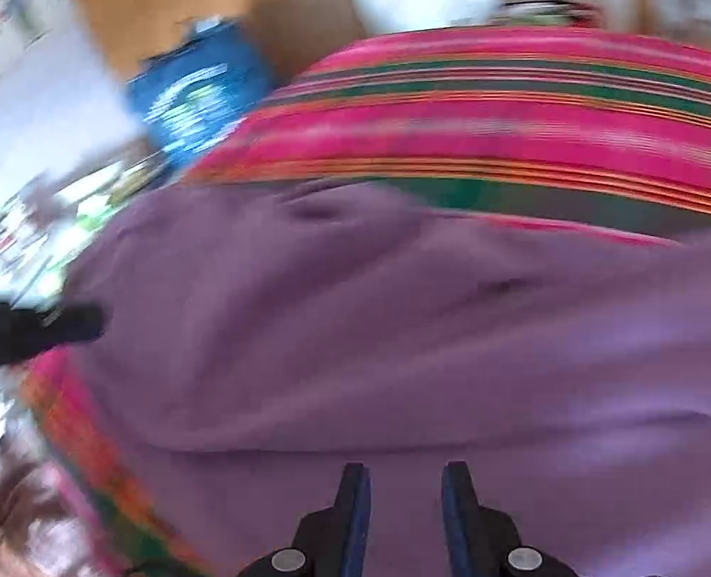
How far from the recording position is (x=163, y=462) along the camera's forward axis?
8.43 inches

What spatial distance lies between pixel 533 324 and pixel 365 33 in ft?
5.404

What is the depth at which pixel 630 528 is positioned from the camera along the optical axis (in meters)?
0.117

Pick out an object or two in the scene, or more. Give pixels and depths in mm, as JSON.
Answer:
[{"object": "plaid cloth", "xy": [551, 103], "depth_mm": 348}]

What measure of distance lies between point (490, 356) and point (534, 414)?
31mm

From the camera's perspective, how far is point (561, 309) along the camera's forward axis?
175 mm

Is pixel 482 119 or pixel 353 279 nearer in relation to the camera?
pixel 353 279

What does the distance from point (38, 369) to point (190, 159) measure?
651 millimetres

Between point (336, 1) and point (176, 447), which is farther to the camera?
point (336, 1)

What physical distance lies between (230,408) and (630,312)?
198 mm

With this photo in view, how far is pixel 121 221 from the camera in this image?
401 millimetres

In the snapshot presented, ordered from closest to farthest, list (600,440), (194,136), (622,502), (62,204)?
(622,502) → (600,440) → (194,136) → (62,204)

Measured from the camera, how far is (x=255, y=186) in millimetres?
400

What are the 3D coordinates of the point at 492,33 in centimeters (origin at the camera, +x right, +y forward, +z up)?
(18.5, 54.7, 38.5)

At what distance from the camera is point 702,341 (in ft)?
0.483

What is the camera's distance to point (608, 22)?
104.2 centimetres

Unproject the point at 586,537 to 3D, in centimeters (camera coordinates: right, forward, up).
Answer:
(8.2, 12.2, -8.7)

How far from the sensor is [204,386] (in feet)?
0.751
